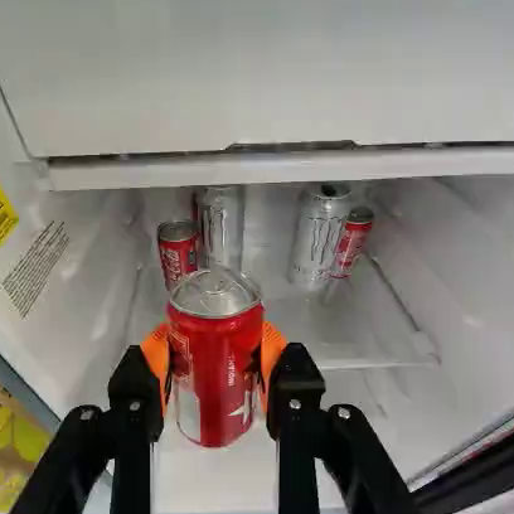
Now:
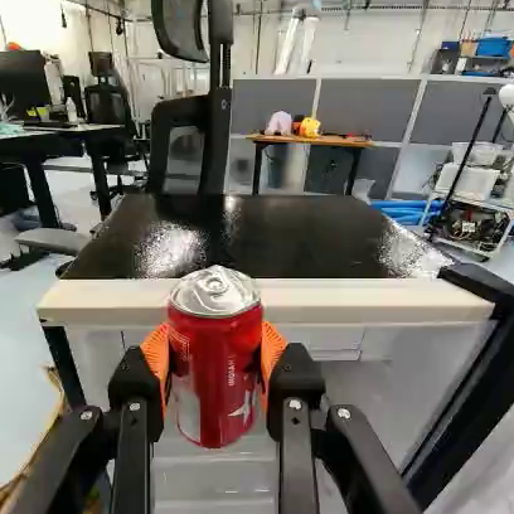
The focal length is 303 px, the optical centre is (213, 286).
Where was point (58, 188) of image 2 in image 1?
hidden
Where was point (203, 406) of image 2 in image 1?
moved
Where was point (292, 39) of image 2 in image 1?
out of view
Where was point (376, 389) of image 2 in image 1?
out of view
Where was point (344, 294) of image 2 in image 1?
out of view
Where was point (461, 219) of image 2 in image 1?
out of view
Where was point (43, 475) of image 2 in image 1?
on the gripper
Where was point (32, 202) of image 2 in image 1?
hidden
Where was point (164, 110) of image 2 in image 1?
out of view
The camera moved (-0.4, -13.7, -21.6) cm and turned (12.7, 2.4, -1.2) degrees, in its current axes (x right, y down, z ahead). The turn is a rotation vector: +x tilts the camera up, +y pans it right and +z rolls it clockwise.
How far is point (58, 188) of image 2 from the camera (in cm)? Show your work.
Match in image 1: hidden, so can't triangulate
Estimated depth ~ 376.5 cm
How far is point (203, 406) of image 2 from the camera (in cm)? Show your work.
Match in image 1: it moved, so can't triangulate
Estimated depth ~ 17.7 cm
